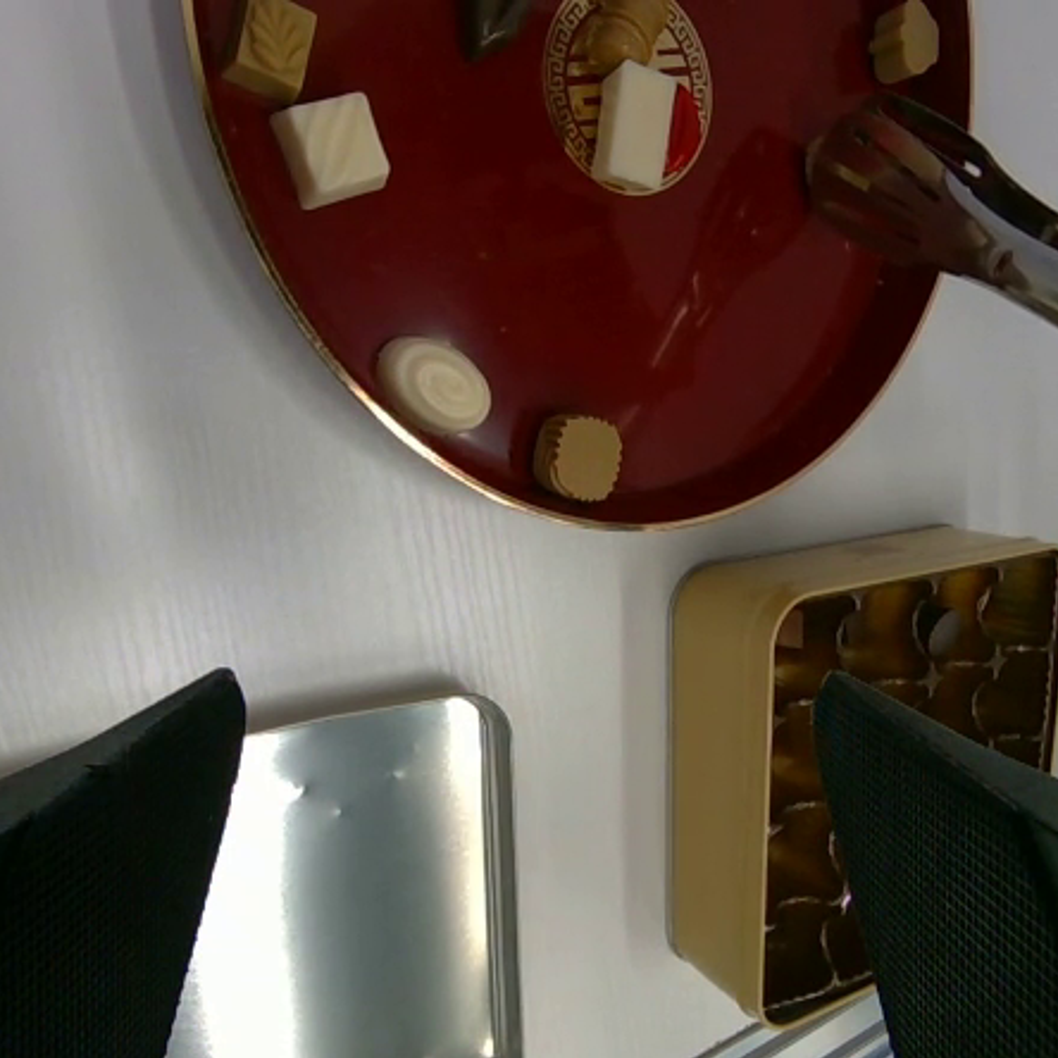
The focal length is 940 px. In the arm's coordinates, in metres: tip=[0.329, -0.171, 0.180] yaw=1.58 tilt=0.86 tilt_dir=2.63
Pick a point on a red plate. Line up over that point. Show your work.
Red plate: pixel (701, 315)
Spot straight below the gripper: (269, 563)
Gap right in the picture ≈ 0.163 m
Gap up in the picture ≈ 0.083 m
Picture right, in the arm's axes = (cos(yaw), sin(yaw)) = (cos(1.58), sin(1.58)) = (-0.009, 1.000)
Picture up, in the arm's axes = (-sin(yaw), cos(yaw)) = (-1.000, -0.009)
Move = gap right × picture right + gap up × picture up = 0.163 × (-0.009, 1.000) + 0.083 × (-1.000, -0.009) = (-0.084, 0.162) m
Goal = tip + move = (0.329, -0.171) + (-0.084, 0.162) = (0.245, -0.009) m
Distance to move = √((-0.084)² + 0.162²) = 0.182 m
Lined up already (within 0.02 m)? 0.182 ≥ 0.02, so no
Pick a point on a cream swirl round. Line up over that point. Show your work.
Cream swirl round: pixel (442, 394)
Spot straight below the gripper: (269, 563)
Gap right in the picture ≈ 0.051 m
Gap up in the picture ≈ 0.052 m
Picture right, in the arm's axes = (cos(yaw), sin(yaw)) = (cos(1.58), sin(1.58)) = (-0.009, 1.000)
Picture up, in the arm's axes = (-sin(yaw), cos(yaw)) = (-1.000, -0.009)
Move = gap right × picture right + gap up × picture up = 0.051 × (-0.009, 1.000) + 0.052 × (-1.000, -0.009) = (-0.052, 0.051) m
Goal = tip + move = (0.329, -0.171) + (-0.052, 0.051) = (0.277, -0.120) m
Distance to move = √((-0.052)² + 0.051²) = 0.073 m
Lined up already (within 0.02 m)? 0.073 ≥ 0.02, so no
